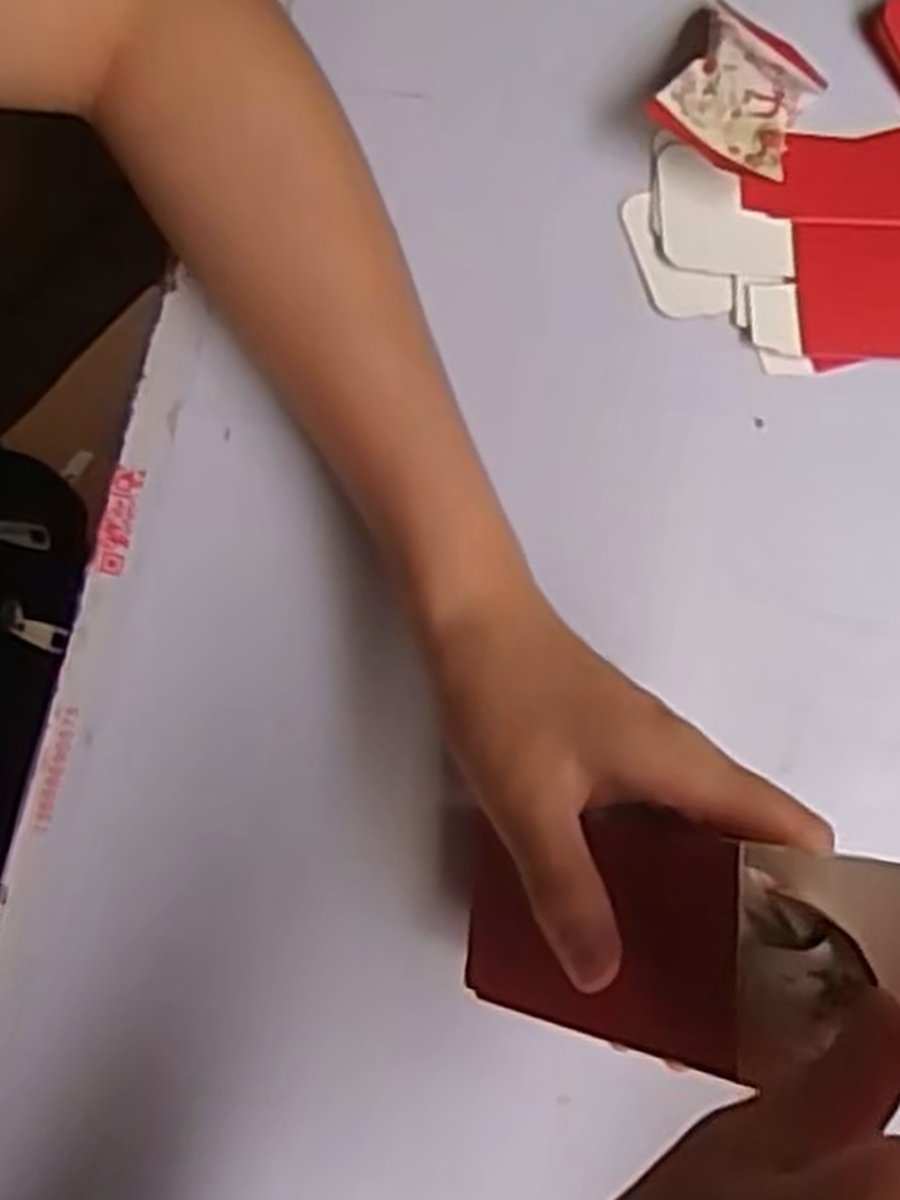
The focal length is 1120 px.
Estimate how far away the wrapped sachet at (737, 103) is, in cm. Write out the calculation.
Opposite edges: (650, 101), (782, 175)
Physical size ~ 5.2 cm
Size in the image = sqrt((782 - 650)**2 + (175 - 101)**2) = 151 px
Depth = focal length * physical size / size in the image = 1120 * 5.2 / 151 = 38.6 cm
